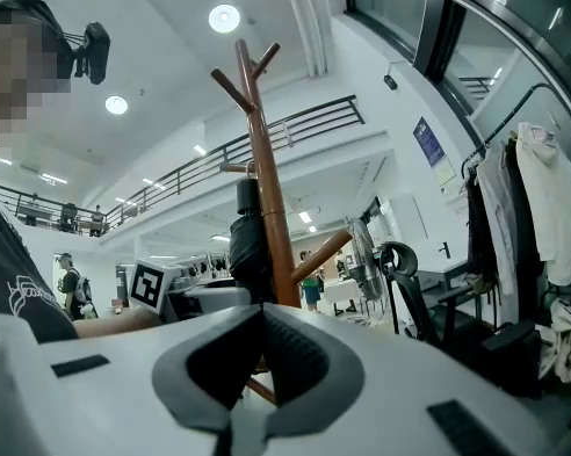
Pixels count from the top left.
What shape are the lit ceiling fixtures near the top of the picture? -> They are round.
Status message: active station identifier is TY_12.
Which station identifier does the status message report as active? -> TY_12
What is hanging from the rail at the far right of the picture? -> Several garments are hanging there.
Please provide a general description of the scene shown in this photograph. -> The photograph shows a bright, white-walled indoor space with an upper level bordered by a dark railing. A brown rack with angled pegs stands in the centre behind the gripper, with a dark object hanging from it. Garments hang on a rail at the right, and several people are visible in the room.
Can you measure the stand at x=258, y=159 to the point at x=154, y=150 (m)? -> approx. 5.7 meters
